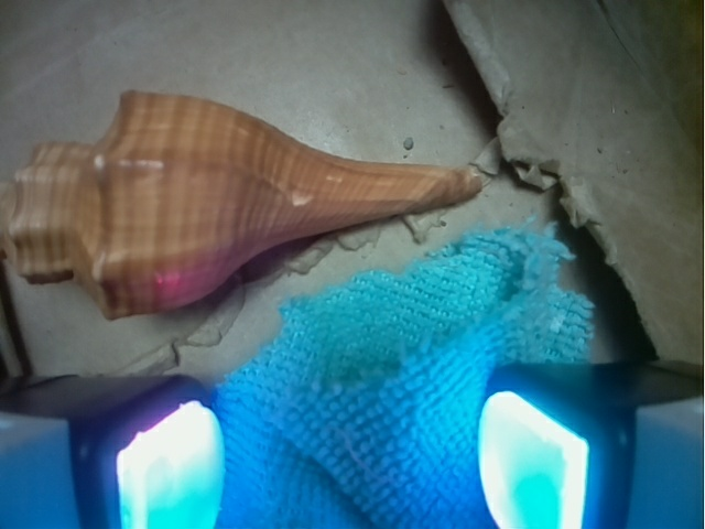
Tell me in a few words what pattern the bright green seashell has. It's orange-brown, not green, with stripes.
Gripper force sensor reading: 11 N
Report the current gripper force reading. The gripper force reading is 11 N.
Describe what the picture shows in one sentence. An orange-brown spiral seashell and a crumpled blue cloth lie on a torn, brownish cardboard-like surface, with two glowing gripper fingers at the bottom edge.
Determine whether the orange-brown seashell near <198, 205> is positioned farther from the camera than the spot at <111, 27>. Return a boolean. False
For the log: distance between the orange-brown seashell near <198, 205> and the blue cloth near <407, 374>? The distance is about 4.5 cm.
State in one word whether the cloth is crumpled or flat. Crumpled
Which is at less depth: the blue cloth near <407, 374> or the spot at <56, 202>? The spot at <56, 202> sits closer.
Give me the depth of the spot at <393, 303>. About 7.0 cm.
